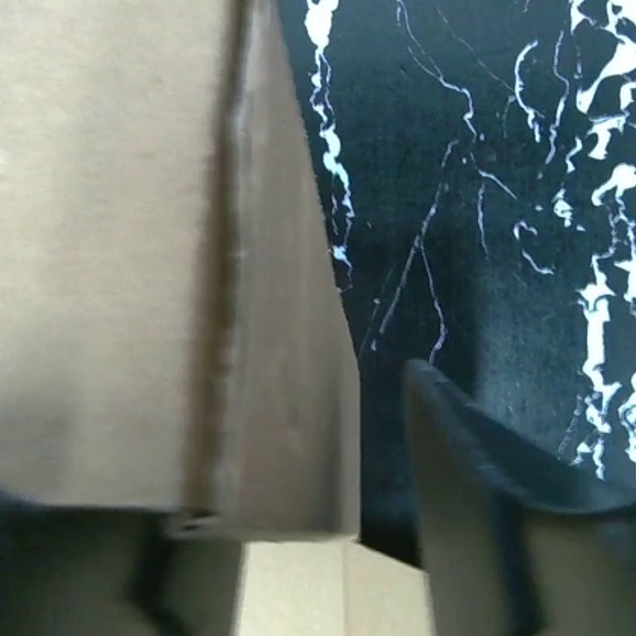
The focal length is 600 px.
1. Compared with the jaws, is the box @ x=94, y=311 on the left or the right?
Left
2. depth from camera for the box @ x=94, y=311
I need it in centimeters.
~6.0cm
